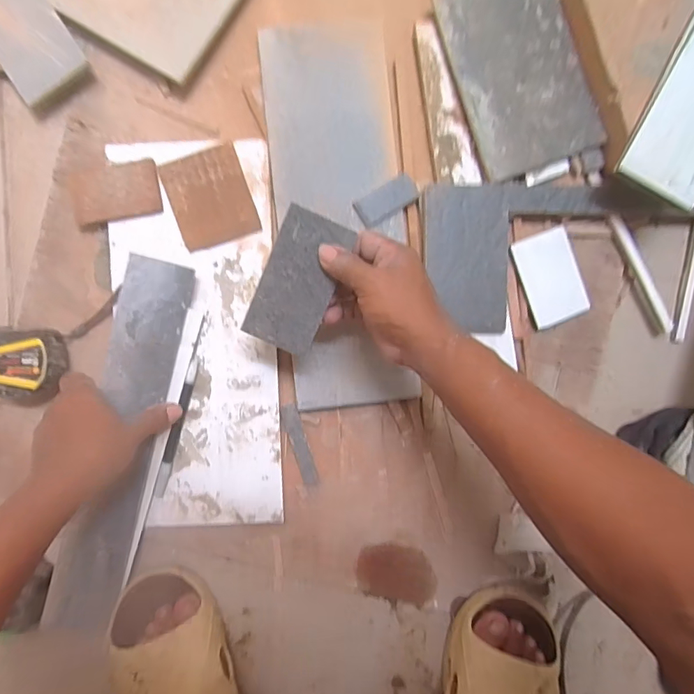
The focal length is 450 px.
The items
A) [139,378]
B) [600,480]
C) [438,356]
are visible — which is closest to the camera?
[600,480]

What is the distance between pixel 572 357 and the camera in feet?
1.590

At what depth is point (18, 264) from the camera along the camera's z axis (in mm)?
484

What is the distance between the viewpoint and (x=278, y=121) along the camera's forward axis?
471 millimetres

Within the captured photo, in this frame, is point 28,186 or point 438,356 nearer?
point 438,356

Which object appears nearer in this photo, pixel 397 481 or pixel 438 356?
pixel 438 356

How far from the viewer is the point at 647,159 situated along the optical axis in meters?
0.416

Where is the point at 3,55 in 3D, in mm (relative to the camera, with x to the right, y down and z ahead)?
(-350, -297, 459)

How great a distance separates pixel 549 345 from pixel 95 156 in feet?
1.710

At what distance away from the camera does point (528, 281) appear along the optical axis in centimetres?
47.1

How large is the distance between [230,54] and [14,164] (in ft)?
0.852

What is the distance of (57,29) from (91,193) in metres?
0.167

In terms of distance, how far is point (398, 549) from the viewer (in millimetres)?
482

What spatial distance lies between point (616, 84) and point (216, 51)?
402 mm

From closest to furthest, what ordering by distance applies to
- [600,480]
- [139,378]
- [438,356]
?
[600,480] < [438,356] < [139,378]

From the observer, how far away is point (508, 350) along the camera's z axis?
478mm

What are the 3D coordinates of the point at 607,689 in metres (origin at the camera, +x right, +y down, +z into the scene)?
(0.287, 0.378, 0.496)

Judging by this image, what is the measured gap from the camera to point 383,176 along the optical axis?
1.541 ft

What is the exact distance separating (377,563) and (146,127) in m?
0.529

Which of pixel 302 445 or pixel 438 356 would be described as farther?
pixel 302 445

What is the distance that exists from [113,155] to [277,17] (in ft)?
0.729

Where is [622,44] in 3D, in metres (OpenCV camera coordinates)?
(0.267, -0.293, 0.436)

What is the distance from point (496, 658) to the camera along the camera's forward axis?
1.441ft
